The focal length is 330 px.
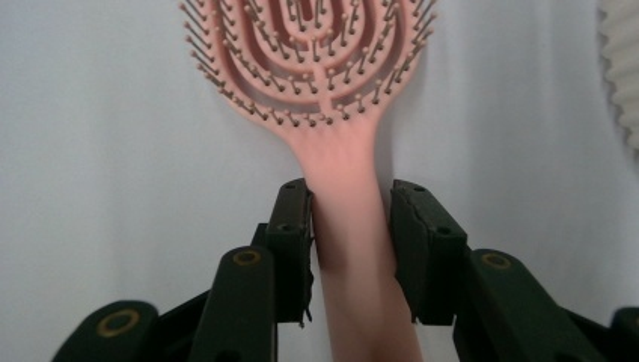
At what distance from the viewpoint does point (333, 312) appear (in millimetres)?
86

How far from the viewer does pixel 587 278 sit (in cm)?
11.2

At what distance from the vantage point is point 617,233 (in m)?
0.11

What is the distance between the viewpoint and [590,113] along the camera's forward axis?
0.362 feet

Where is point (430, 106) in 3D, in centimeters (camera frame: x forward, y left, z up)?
(11.2, -3.8, 2.6)

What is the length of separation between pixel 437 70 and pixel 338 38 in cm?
4.3

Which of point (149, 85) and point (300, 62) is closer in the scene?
point (300, 62)

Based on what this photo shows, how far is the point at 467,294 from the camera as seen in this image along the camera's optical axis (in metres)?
0.07

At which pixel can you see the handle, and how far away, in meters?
[350, 227], 0.086 meters

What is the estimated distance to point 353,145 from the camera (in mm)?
88

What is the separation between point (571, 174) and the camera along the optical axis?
11.1 cm

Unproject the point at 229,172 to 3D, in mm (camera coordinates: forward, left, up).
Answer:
(116, 32, 3)

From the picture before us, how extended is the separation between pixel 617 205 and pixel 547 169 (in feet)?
0.09

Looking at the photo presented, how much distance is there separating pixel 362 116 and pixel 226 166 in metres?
0.05

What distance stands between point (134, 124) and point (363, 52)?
85 mm

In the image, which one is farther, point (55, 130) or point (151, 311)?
point (55, 130)

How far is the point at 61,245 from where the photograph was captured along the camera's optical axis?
11.9cm

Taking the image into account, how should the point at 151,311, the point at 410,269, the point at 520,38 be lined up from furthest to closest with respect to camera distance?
the point at 520,38 > the point at 410,269 > the point at 151,311
